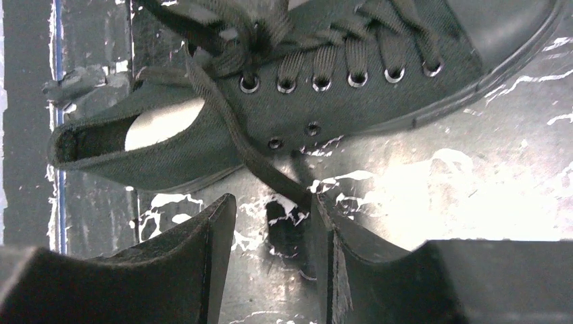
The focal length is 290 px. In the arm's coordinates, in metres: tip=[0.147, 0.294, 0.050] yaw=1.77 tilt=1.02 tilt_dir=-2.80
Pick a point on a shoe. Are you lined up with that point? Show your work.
Shoe: pixel (378, 63)
Going straight down, the gripper lands at: (285, 200)
Error right in the picture ≈ 0.054 m
Error up in the picture ≈ 0.060 m
Picture right, in the arm's axes = (cos(yaw), sin(yaw)) = (cos(1.77), sin(1.77)) = (-0.198, 0.980)
Picture up, in the arm's axes = (-sin(yaw), cos(yaw)) = (-0.980, -0.198)
Move = error right · picture right + error up · picture up = 0.054 · (-0.198, 0.980) + 0.060 · (-0.980, -0.198) = (-0.069, 0.041) m
New position = tip + move = (0.147, 0.294) + (-0.069, 0.041) = (0.078, 0.335) m
Distance to move = √((-0.069)² + 0.041²) = 0.080 m
Lined up (within 0.02 m)? 0.080 ≥ 0.02, so no
